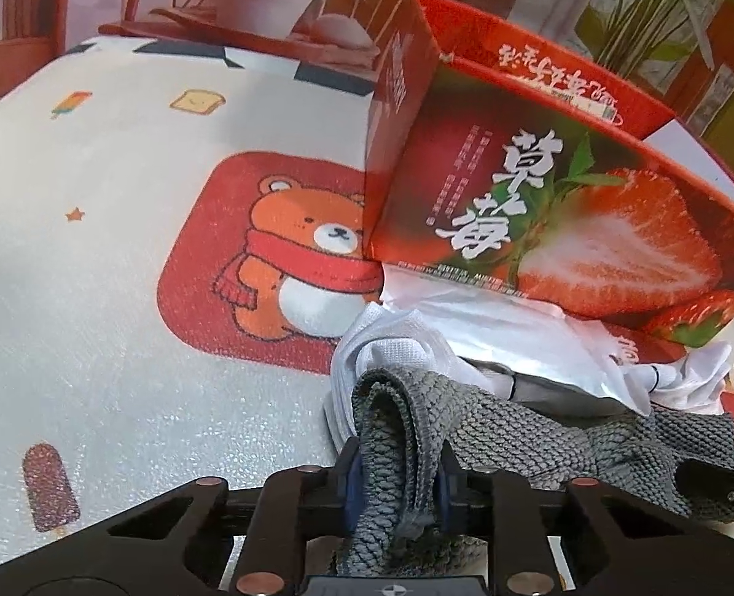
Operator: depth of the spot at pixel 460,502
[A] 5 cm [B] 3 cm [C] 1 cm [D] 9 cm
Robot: D
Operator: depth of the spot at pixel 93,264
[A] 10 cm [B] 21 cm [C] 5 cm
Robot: B
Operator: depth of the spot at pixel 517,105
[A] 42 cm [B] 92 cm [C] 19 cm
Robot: C
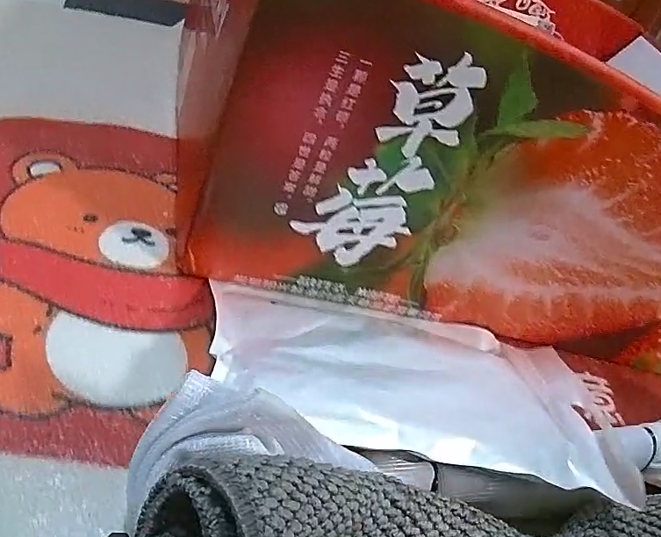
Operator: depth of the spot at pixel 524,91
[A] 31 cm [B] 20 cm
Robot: B
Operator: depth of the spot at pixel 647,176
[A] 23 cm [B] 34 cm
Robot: A
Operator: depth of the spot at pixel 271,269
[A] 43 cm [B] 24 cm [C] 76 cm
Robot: B
